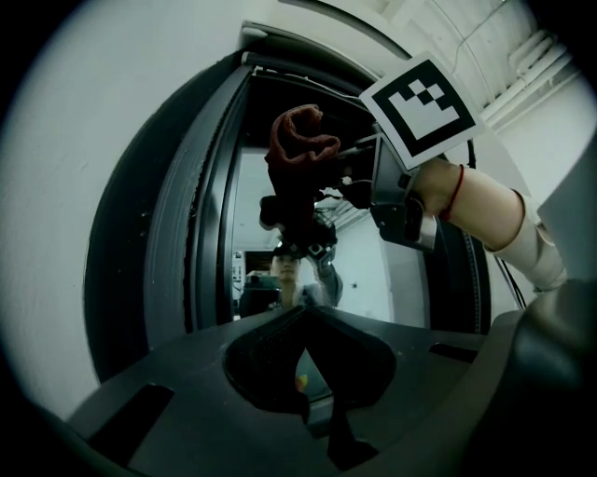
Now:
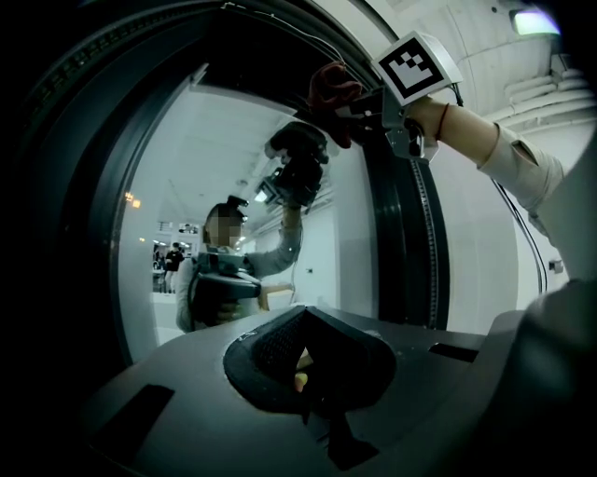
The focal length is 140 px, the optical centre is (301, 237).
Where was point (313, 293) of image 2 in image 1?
[360, 306]
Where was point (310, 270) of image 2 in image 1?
[354, 285]
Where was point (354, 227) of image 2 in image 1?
[401, 251]
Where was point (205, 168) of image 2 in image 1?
[243, 200]
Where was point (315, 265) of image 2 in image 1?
[360, 279]
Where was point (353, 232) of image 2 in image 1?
[400, 255]
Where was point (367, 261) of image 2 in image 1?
[417, 281]
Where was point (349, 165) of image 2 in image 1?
hidden
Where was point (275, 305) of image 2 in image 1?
hidden
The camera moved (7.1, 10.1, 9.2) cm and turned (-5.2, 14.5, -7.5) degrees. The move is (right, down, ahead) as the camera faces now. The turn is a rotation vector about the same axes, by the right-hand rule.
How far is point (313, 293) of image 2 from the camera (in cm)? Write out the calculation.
Match in image 1: (360, 306)
Lens distortion: too large to triangulate
Depth ≈ 305.3 cm
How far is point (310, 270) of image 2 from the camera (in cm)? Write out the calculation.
Match in image 1: (354, 285)
Lens distortion: small
With the camera's turn undone = (354, 285) rotated by (5.2, -14.5, 7.5) degrees = (310, 273)
Disparity in y = 273 − 270 = 3 px, too small to triangulate
Depth ≈ 328.0 cm
